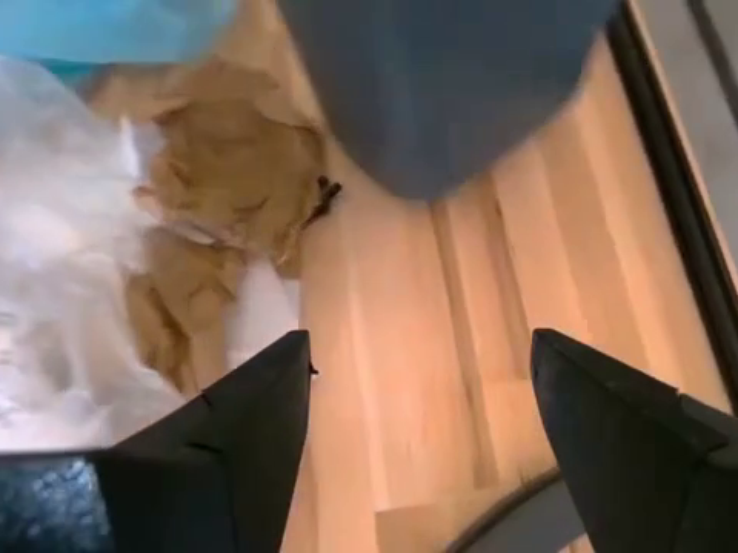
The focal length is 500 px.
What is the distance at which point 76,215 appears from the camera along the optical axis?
0.280 metres

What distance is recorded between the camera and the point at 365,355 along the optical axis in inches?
13.99

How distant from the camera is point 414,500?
32.5 centimetres

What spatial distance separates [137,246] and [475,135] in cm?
21.9

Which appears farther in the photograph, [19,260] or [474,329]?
[474,329]

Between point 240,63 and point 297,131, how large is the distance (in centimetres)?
8.4

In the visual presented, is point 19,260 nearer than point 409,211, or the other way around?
point 19,260

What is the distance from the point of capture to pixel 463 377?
354mm

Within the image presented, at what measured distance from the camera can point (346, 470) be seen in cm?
33.0

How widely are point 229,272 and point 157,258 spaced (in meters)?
0.050

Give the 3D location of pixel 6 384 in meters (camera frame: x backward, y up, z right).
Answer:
(-0.230, -0.050, -0.165)

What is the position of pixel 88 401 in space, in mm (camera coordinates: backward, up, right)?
(-239, -60, -134)

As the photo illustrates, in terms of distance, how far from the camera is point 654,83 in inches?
17.23

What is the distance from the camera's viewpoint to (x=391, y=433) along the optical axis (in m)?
0.339

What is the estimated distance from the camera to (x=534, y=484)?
33.0cm

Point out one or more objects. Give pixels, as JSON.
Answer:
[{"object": "bin", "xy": [448, 77]}]

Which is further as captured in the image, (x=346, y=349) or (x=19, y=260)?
(x=346, y=349)

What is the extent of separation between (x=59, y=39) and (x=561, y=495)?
1.482 feet
